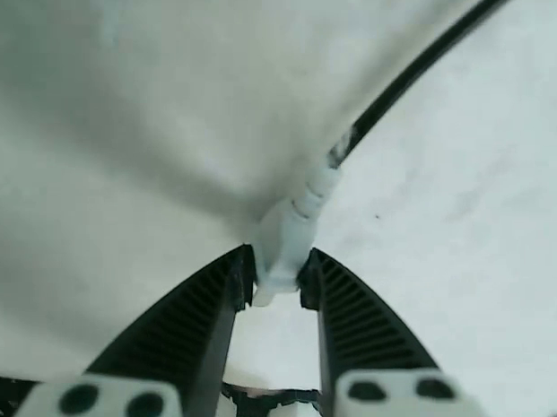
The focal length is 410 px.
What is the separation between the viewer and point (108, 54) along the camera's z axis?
0.094m

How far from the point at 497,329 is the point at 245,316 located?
0.105 m

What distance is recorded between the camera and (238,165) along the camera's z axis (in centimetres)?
11.6

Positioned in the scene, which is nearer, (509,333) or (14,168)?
(14,168)

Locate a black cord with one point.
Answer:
(298, 211)

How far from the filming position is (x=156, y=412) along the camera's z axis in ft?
0.244

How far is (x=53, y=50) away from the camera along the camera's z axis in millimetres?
94

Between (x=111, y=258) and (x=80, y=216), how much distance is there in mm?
23

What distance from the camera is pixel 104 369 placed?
0.083 metres

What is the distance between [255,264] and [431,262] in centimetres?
6.1

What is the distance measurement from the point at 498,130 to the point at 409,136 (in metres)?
0.021

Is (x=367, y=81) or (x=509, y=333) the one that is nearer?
(x=367, y=81)

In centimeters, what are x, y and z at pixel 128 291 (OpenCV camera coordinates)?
(-6.1, 3.4, 16.7)

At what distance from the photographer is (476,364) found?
0.637 ft

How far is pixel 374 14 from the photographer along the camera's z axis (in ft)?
0.277

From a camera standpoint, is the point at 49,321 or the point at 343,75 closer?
the point at 343,75

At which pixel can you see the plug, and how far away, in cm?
[283,236], 12.0 cm

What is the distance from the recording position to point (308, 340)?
18.8cm

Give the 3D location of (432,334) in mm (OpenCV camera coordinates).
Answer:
(66, 54, 177)
